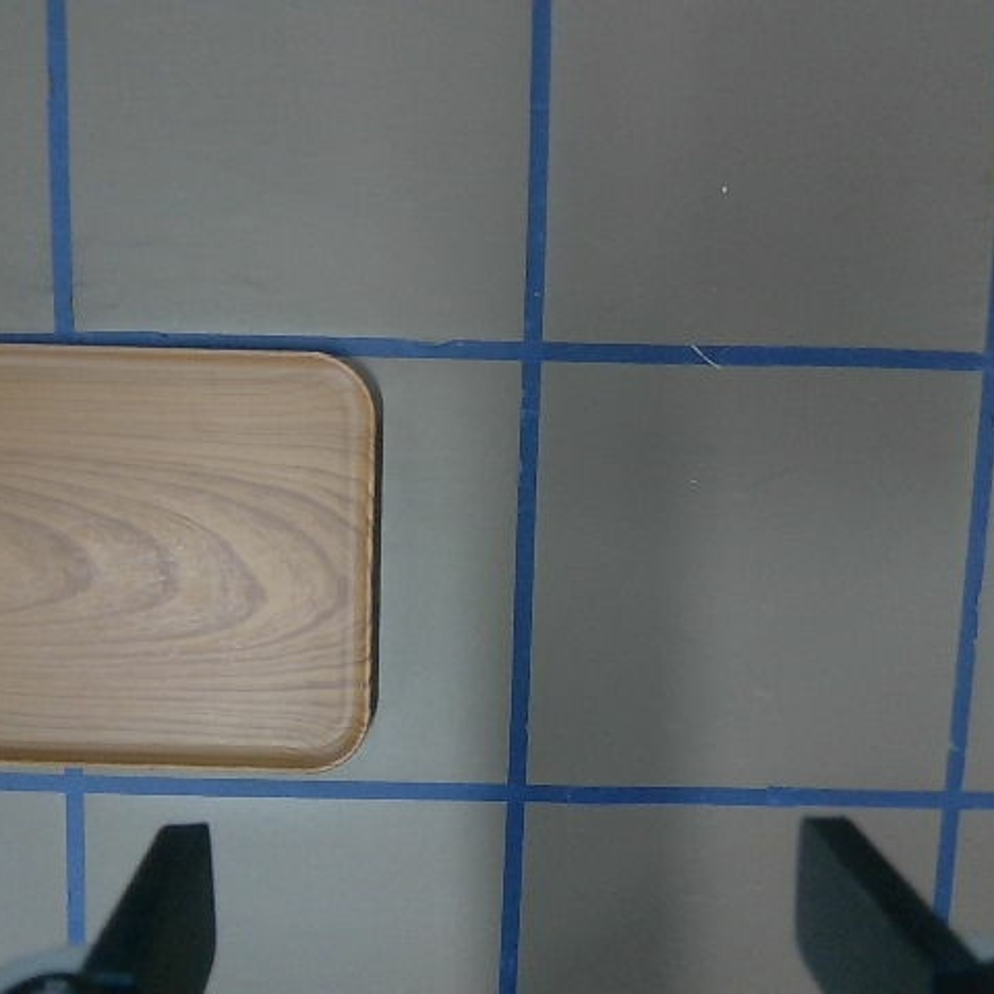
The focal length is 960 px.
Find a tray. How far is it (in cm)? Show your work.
Position in the image: (61, 553)
Edge pixels: (68, 761), (80, 349)
Apparent span = sqrt((80 - 68)^2 + (761 - 349)^2) = 412 px
Actual span ≈ 22.3 cm
Distance = focal length * actual span / apparent span = 960 * 22.3 / 412 = 52.0 cm
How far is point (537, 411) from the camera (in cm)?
50.5
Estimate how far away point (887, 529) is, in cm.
51.4
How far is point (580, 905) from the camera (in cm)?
53.8
